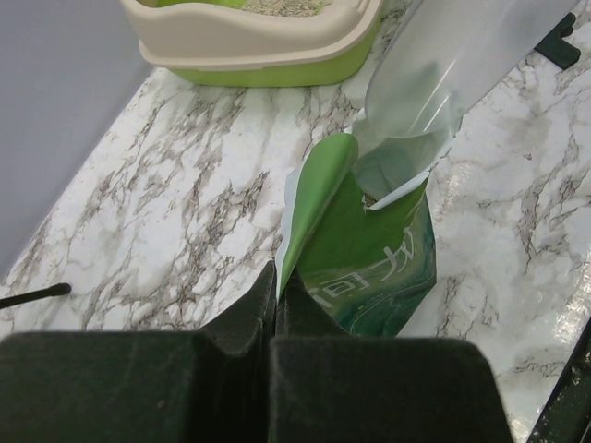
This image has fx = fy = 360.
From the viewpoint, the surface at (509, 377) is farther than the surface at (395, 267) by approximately 103 mm.
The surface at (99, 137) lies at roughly 624 mm from the camera.
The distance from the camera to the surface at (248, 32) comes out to 419 mm.
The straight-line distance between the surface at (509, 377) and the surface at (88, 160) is 674 mm.
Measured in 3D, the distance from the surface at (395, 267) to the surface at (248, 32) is 339 mm.
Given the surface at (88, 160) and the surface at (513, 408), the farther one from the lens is the surface at (88, 160).
